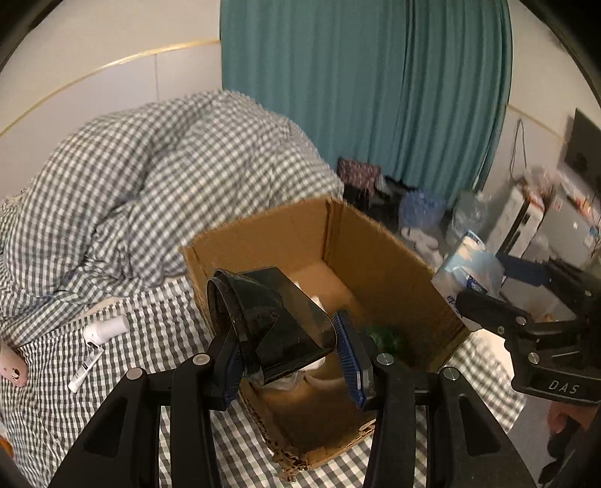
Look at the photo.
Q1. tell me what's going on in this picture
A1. black grippers are working around a brown carton on a bed with black and white checked bedding, with teal curtains and clutter in the background.

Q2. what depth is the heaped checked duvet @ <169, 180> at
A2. The depth is 0.347 meters.

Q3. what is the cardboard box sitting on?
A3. it's sitting on the checked bedding.

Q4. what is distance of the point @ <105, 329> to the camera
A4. It's 0.295 meters away.

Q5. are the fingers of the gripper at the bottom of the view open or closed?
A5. they're open, with a clear gap between them.

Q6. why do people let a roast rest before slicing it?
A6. resting helps the meat hold on to its juices when it's cut.

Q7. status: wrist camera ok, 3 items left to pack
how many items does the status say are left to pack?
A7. 3 items

